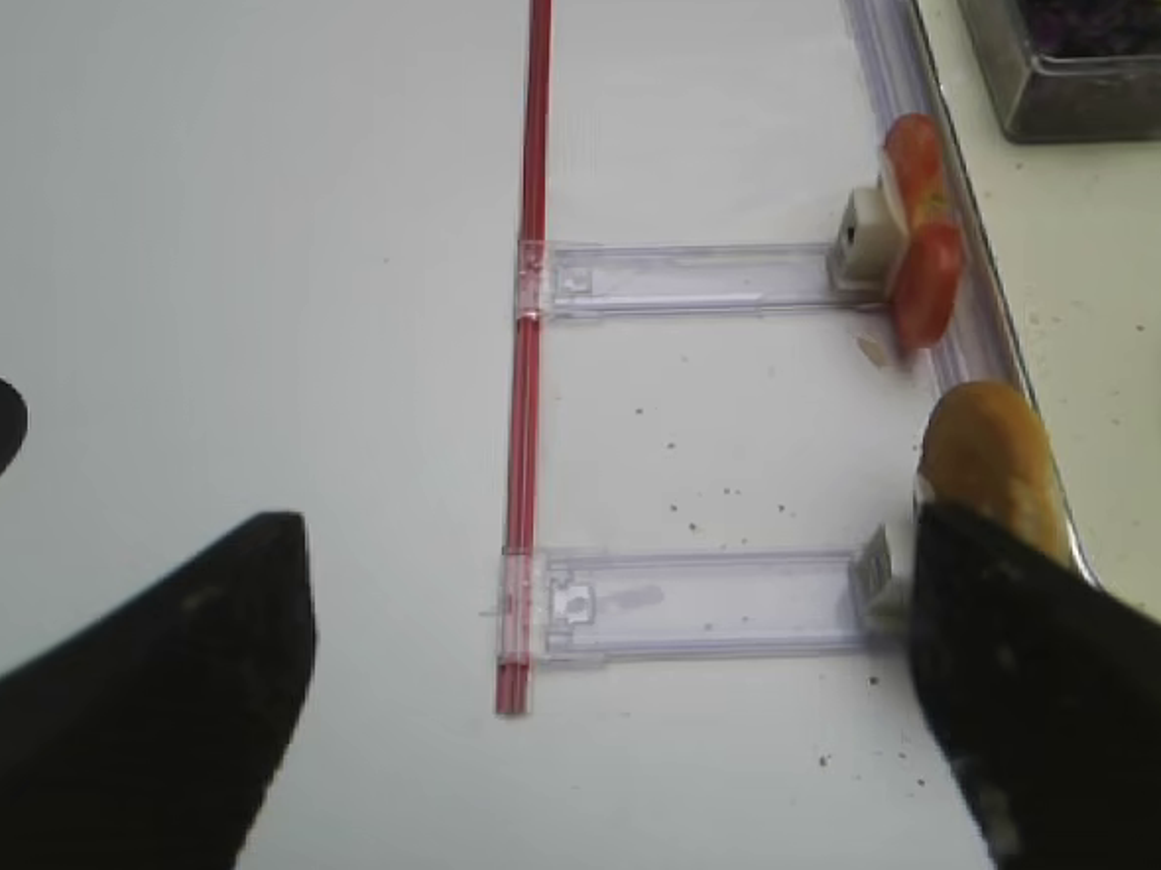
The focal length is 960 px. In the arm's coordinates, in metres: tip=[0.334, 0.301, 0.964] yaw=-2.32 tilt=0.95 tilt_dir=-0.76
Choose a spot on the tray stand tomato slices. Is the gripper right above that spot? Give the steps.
Tray stand tomato slices: pixel (919, 229)
Spot straight below the gripper: (595, 815)
Error right in the picture ≈ 0.118 m
Error up in the picture ≈ 0.186 m
Picture right, in the arm's axes = (cos(yaw), sin(yaw)) = (cos(-2.32), sin(-2.32)) = (-0.681, -0.732)
Picture up, in the arm's axes = (-sin(yaw), cos(yaw)) = (0.732, -0.681)
Move = error right × picture right + error up × picture up = 0.118 × (-0.681, -0.732) + 0.186 × (0.732, -0.681) = (0.056, -0.213) m
Goal = tip + move = (0.334, 0.301) + (0.056, -0.213) = (0.390, 0.088) m
Distance to move = √(0.056² + (-0.213)²) = 0.220 m
Lined up (within 0.02 m)? 0.220 ≥ 0.02, so no
